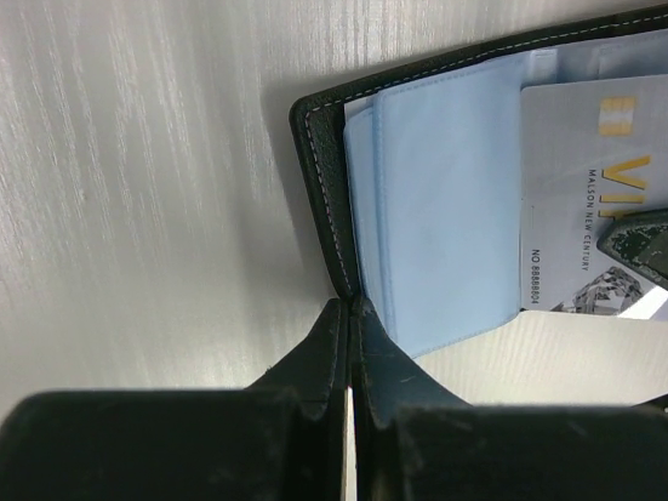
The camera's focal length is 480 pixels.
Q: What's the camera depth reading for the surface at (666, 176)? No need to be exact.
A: 5 inches
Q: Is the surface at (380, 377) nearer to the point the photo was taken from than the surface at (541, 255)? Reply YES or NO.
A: YES
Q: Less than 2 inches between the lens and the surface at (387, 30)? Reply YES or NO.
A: NO
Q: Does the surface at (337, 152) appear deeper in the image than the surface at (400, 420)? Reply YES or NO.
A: YES
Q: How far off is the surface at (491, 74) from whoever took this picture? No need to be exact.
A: 5 inches
